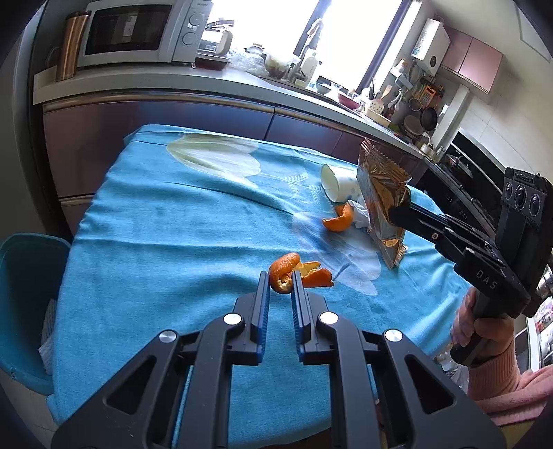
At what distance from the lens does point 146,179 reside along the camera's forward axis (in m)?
0.221

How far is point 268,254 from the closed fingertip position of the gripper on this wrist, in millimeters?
89

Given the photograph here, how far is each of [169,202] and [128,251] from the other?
0.259 feet

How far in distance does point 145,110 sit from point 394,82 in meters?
1.738

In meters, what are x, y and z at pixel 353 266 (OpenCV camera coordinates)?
(0.095, 0.055, 0.255)

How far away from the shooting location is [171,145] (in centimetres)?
29.1

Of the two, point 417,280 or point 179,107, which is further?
point 179,107

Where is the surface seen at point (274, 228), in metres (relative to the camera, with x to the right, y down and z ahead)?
(-0.006, 0.006, 0.251)

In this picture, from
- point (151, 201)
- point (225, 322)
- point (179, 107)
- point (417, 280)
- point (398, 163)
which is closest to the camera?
point (225, 322)

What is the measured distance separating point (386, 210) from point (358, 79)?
1778 mm

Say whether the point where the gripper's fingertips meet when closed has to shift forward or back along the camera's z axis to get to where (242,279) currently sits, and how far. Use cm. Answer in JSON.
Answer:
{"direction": "forward", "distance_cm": 5.1}

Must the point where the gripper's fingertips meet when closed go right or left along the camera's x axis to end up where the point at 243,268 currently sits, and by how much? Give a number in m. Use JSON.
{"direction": "left", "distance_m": 0.032}

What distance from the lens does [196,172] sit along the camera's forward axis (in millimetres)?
265

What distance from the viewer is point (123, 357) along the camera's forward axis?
3.78 inches

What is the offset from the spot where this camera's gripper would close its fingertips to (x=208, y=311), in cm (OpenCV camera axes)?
(-5.5, 3.5, 2.1)

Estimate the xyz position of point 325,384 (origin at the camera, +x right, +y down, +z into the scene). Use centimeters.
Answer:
(3.9, 13.5, 13.7)

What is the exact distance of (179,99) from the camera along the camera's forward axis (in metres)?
0.438

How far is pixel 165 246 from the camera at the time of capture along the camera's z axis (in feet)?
0.574

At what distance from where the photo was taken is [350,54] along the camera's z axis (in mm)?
1154

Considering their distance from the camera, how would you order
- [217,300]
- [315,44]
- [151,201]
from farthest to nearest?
[315,44]
[151,201]
[217,300]

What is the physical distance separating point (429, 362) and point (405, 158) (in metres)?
1.501

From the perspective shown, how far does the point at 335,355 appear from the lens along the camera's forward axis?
62 mm

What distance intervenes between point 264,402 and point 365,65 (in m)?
1.968

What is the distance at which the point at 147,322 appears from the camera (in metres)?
0.123

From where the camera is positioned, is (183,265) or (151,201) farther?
(151,201)

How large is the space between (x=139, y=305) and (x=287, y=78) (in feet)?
3.942
